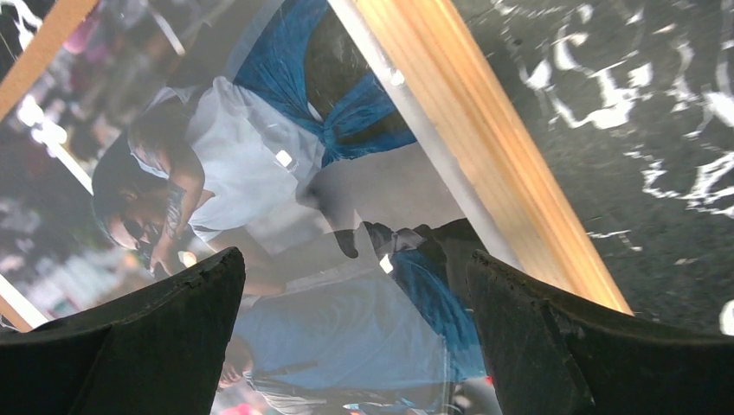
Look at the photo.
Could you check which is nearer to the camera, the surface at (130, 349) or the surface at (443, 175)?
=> surface at (130, 349)
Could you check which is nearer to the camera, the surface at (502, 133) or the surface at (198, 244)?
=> surface at (502, 133)
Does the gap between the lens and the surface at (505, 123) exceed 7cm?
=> Yes.
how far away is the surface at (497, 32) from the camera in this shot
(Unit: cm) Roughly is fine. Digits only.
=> 14
